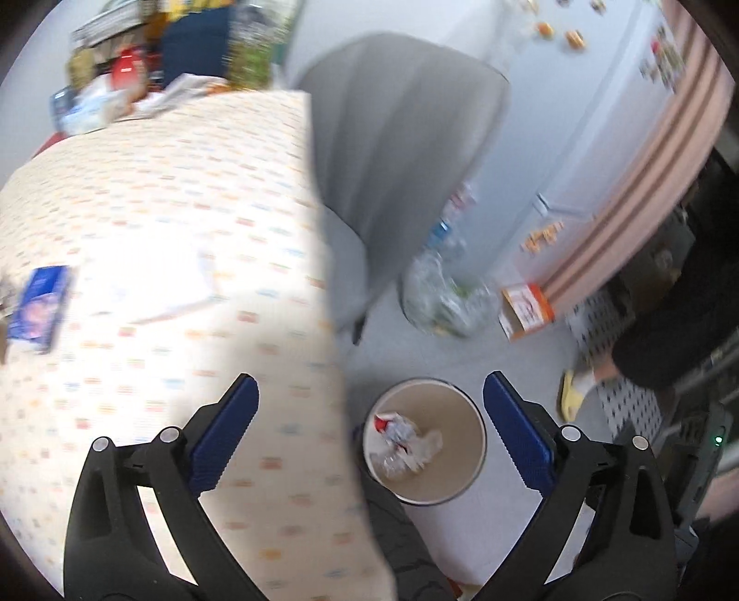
which of the white fridge at (x=578, y=116) and the spot at pixel (x=522, y=203) does the camera see from farther away
=> The spot at pixel (x=522, y=203)
please estimate depth for the white paper at (x=185, y=287)
Use centimetres.
=> Approx. 16.3 cm
Which would the camera see as farther away: the patterned tablecloth at (x=162, y=185) or the spot at pixel (x=423, y=395)?
=> The spot at pixel (x=423, y=395)
Under 30 cm from the camera, the spot at pixel (x=232, y=377)? Return a boolean.
=> True
depth of the round beige trash bin at (x=462, y=444)
Use centimetres.
=> Approx. 52.1 cm
